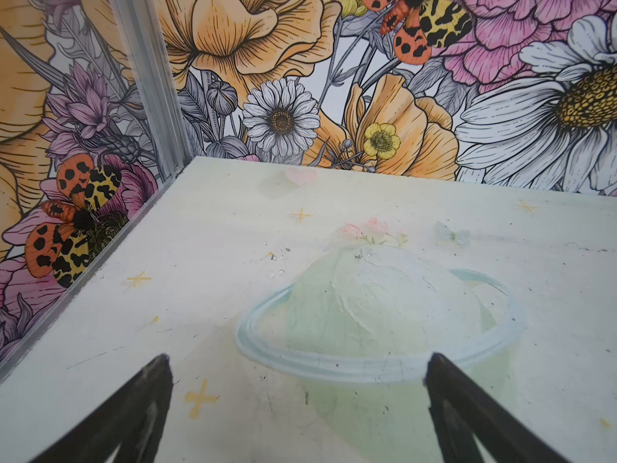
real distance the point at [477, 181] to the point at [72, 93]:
57.5 centimeters
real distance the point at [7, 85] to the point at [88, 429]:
31.5 centimeters
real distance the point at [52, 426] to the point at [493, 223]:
47.9 centimeters
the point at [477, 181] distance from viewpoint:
44.2 centimeters
